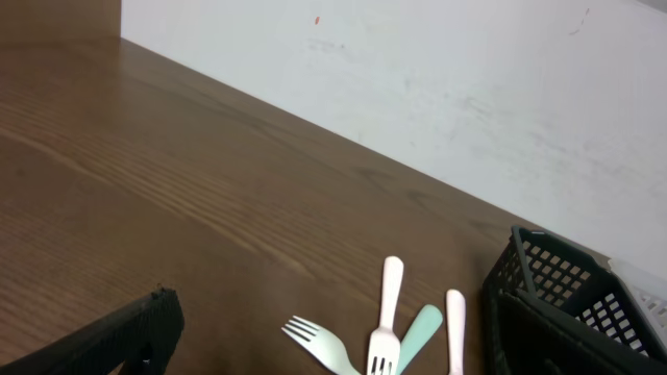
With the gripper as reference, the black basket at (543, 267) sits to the right.
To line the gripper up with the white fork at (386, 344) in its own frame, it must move 0.185 m down.
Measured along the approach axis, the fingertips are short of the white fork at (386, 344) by 0.138 m.
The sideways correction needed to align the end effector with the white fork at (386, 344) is 0.045 m right.
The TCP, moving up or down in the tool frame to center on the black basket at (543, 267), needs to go 0.175 m down.
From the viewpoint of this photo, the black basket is 0.378 m away.
